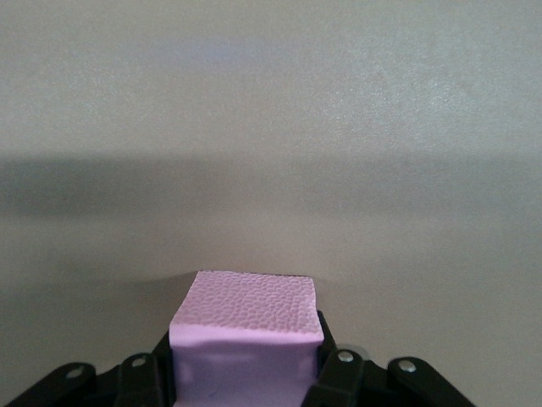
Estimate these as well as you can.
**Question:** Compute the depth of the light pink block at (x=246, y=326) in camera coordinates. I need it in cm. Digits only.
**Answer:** 12.0

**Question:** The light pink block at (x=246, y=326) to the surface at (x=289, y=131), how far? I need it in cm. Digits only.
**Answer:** 9.2

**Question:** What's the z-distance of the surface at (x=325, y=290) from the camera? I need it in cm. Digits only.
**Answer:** 17.9

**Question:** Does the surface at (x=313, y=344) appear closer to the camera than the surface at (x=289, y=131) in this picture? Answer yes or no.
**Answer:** Yes.

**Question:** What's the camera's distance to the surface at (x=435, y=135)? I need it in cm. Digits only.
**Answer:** 16.6

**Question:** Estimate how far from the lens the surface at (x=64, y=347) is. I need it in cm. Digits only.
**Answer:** 17.8

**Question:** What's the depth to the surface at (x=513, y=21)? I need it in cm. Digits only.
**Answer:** 15.8

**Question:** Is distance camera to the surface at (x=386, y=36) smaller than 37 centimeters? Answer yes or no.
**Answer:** Yes.

